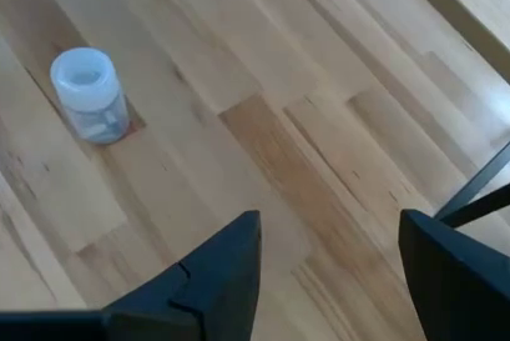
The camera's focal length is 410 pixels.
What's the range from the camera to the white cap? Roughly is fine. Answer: 219 mm, roughly.
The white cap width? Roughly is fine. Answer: 31 mm
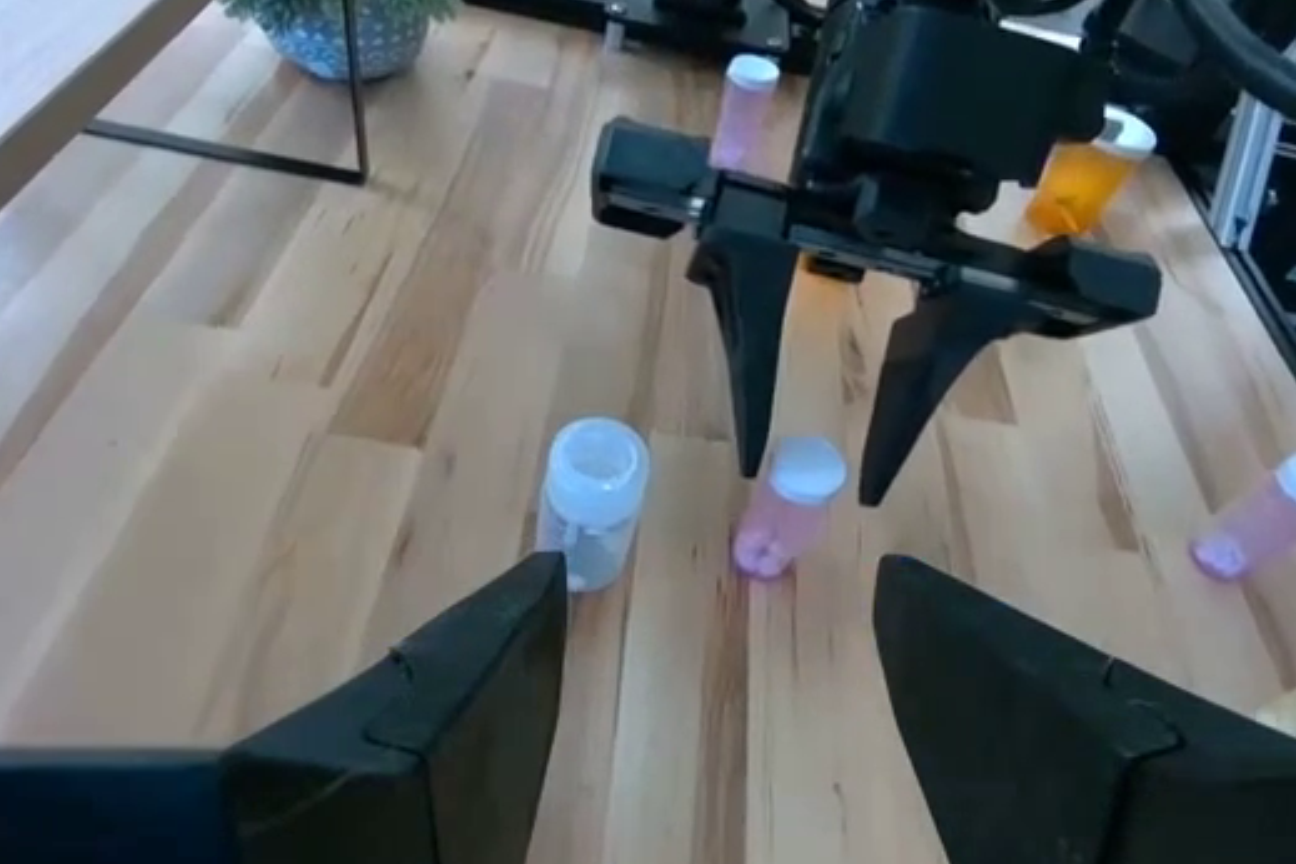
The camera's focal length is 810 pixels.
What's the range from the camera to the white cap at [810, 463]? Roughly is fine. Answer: 275 mm, roughly.
